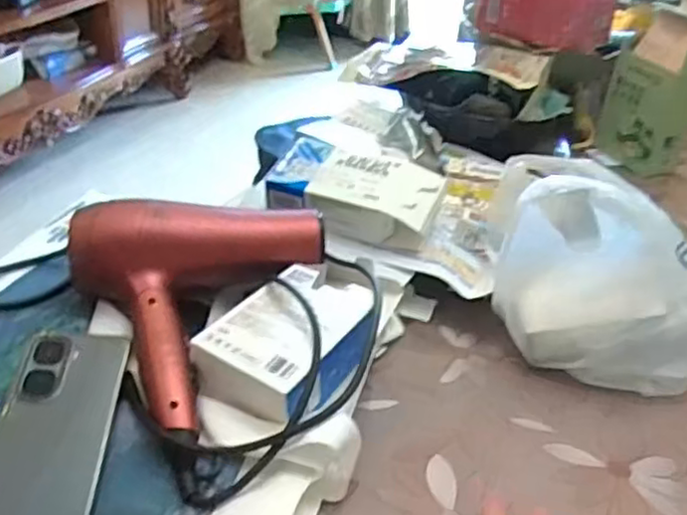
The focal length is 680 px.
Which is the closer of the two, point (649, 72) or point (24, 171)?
point (649, 72)

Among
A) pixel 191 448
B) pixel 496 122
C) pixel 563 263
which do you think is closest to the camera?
pixel 191 448

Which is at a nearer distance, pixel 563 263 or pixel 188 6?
pixel 563 263

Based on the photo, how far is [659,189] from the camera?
923mm

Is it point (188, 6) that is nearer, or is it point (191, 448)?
point (191, 448)

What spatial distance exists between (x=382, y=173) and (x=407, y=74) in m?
0.254

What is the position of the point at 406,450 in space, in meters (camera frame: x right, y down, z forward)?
(0.047, 0.145, 0.509)

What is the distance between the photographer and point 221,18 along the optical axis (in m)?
2.703

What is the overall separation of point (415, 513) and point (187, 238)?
0.282m

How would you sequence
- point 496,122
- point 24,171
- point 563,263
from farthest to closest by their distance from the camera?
point 24,171 → point 496,122 → point 563,263

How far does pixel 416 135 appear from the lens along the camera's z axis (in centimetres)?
79.0

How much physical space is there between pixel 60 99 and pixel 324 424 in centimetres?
174.4

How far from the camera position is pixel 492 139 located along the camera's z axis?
88.7cm

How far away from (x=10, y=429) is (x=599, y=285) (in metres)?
0.448

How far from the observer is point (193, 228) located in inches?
22.57

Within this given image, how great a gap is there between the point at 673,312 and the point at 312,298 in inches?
11.70

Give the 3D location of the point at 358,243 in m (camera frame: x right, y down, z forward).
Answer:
(0.015, -0.014, 0.664)

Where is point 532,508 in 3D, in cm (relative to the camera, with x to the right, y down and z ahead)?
(13.0, 17.3, 46.5)

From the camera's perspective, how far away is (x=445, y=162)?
2.735 feet

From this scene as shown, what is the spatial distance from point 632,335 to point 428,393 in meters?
0.172

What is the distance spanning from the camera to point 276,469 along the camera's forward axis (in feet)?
1.504

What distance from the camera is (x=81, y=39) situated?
213.4cm

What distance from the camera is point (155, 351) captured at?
520 mm
